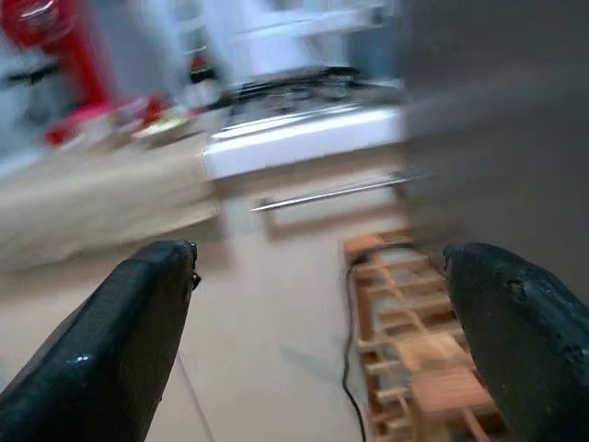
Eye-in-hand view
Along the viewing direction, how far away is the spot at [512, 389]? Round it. 3 inches.
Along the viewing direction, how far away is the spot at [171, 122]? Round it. 21 inches.
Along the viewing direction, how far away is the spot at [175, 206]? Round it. 18 inches.
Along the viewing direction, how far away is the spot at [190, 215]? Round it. 18 inches.
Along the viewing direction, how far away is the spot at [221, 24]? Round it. 35 inches.
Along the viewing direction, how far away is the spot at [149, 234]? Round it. 18 inches.
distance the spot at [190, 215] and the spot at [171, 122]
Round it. 7 inches.
